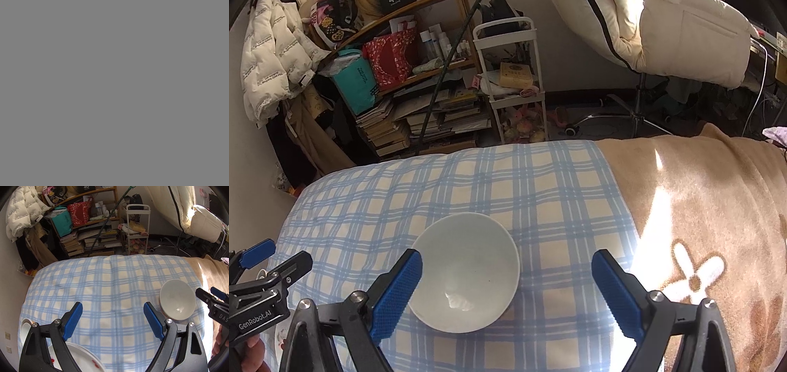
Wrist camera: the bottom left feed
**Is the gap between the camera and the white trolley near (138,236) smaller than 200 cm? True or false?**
True

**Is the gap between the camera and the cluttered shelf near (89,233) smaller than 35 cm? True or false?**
False

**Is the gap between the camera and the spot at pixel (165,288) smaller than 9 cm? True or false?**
False

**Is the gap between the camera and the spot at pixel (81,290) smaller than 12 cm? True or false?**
False

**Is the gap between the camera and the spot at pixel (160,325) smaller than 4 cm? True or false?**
False

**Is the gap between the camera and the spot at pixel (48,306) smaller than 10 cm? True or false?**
False

